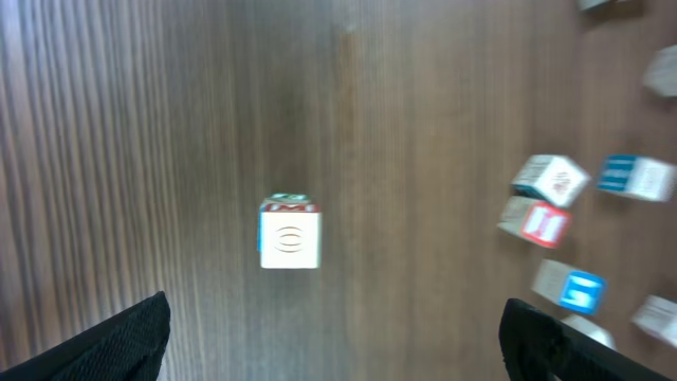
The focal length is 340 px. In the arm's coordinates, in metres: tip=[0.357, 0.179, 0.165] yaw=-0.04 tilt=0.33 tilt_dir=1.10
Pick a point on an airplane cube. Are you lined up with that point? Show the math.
Airplane cube: at (551, 179)
Going straight down, the gripper lands at: (310, 232)
Gap right in the image: about 0.193 m
Gap up in the image: about 0.023 m
Image right, in the arm's axes = (cos(yaw), sin(yaw)) = (cos(-0.04), sin(-0.04)) = (0.999, -0.040)
Image up, in the arm's axes = (-sin(yaw), cos(yaw)) = (0.040, 0.999)
Move = gap right * image right + gap up * image up = 0.193 * (0.999, -0.040) + 0.023 * (0.040, 0.999) = (0.194, 0.015) m
New position = tip + move = (0.357, 0.179) + (0.194, 0.015) = (0.551, 0.194) m
Distance to move = sqrt(0.194^2 + 0.015^2) = 0.195 m
Lined up (within 0.02 m)? 0.195 >= 0.02, so no
